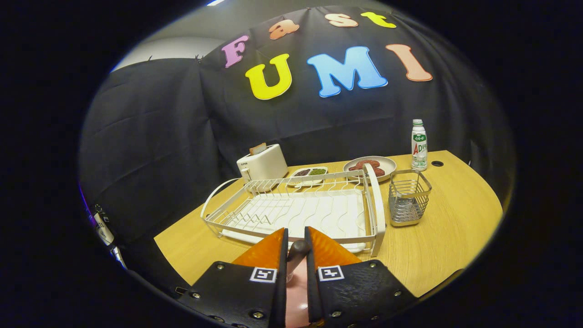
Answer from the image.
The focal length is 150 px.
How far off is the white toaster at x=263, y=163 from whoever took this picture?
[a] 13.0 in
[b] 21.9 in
[b] 21.9 in

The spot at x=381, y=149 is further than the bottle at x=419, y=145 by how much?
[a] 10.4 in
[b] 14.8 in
[a] 10.4 in

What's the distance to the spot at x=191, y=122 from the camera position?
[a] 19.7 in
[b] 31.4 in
[b] 31.4 in

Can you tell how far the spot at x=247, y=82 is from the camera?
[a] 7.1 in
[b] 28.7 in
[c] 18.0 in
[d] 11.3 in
[b] 28.7 in

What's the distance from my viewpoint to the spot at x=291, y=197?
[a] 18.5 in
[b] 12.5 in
[a] 18.5 in

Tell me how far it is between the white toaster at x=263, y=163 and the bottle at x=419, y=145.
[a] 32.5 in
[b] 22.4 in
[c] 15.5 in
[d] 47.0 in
[b] 22.4 in

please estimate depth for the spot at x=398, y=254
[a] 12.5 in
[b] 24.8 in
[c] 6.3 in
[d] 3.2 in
[c] 6.3 in

